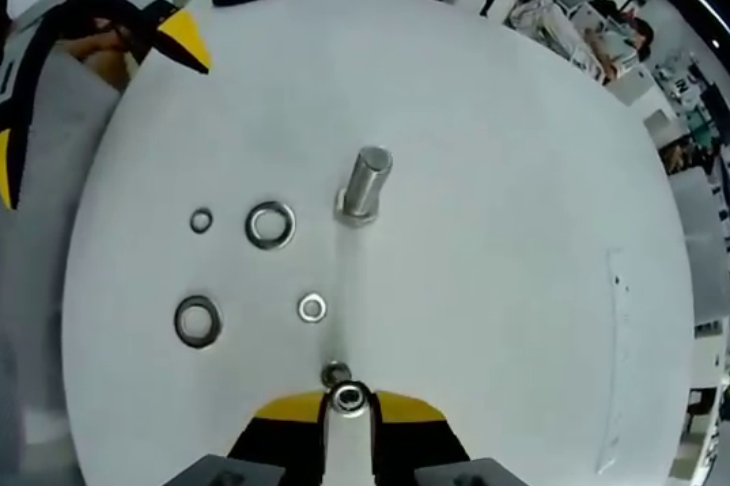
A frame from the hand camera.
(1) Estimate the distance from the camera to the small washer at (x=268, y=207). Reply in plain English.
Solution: The small washer at (x=268, y=207) appears at a camera distance of 19.6 centimeters.
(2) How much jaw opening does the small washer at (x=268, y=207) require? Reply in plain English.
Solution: The width across the small washer at (x=268, y=207) works out to 3.4 centimeters.
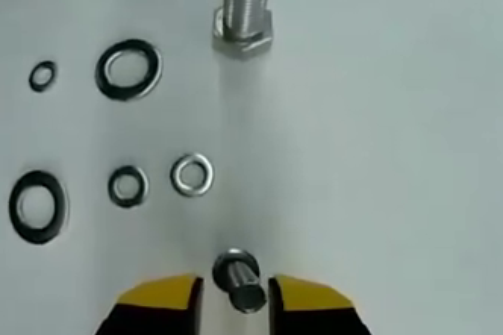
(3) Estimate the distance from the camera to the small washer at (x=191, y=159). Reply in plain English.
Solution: The small washer at (x=191, y=159) appears at a camera distance of 14.3 centimeters.
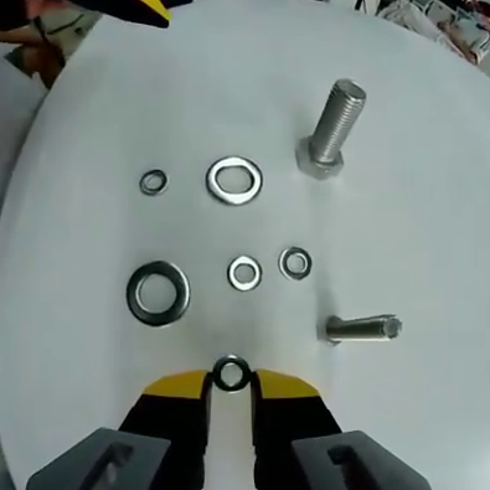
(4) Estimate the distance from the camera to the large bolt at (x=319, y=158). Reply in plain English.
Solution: The large bolt at (x=319, y=158) appears at a camera distance of 14.8 centimeters.
